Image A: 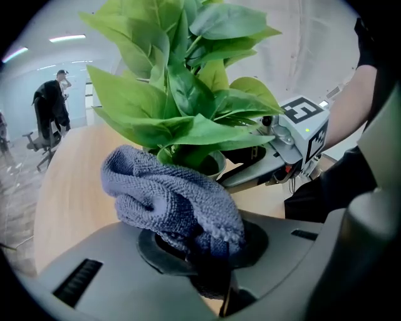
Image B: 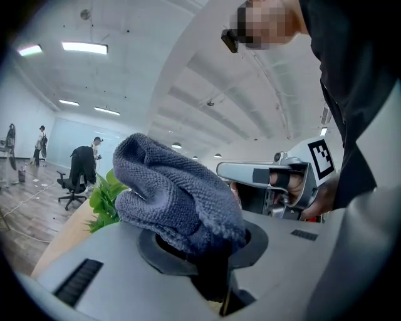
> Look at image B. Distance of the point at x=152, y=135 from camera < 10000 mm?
yes
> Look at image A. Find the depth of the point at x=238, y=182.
108 mm
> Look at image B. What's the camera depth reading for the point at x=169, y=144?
6165 mm
